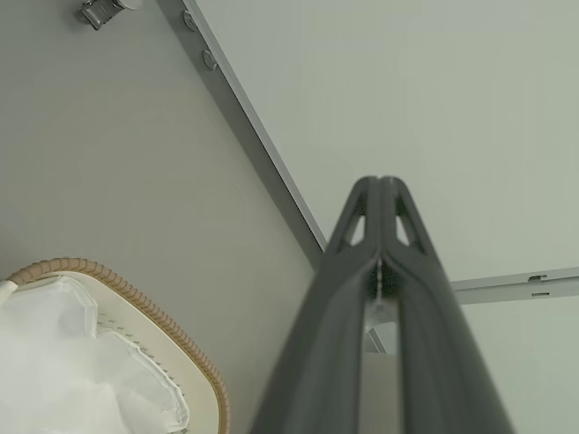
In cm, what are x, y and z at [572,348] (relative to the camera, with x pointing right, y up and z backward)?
(62.9, -30.0, -90.0)

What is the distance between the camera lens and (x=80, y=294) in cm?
42.6

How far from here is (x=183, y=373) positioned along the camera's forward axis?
19.74 inches

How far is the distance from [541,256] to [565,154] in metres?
0.235

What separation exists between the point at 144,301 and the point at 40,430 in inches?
5.95

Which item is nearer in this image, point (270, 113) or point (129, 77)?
point (129, 77)

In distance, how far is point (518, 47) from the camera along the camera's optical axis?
540mm

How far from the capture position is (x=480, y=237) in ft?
2.574

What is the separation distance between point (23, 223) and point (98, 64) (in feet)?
0.761

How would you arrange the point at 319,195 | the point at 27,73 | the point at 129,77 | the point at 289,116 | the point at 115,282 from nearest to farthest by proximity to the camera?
1. the point at 115,282
2. the point at 27,73
3. the point at 129,77
4. the point at 289,116
5. the point at 319,195

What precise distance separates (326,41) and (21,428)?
57.2 centimetres

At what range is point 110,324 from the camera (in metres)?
0.462

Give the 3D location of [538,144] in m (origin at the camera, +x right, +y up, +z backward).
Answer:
(0.397, 0.113, -0.625)

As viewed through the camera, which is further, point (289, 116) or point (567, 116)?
point (289, 116)

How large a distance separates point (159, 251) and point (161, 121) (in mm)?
197

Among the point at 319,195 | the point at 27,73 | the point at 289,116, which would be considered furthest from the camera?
the point at 319,195

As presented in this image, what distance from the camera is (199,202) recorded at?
0.733m

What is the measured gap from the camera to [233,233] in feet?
2.608

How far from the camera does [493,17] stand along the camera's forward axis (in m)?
0.525

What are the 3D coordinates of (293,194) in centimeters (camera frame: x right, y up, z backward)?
(0.9, 4.6, -85.5)

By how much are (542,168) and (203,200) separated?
563 mm

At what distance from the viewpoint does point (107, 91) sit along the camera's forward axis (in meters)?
0.611

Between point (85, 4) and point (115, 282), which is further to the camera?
point (85, 4)
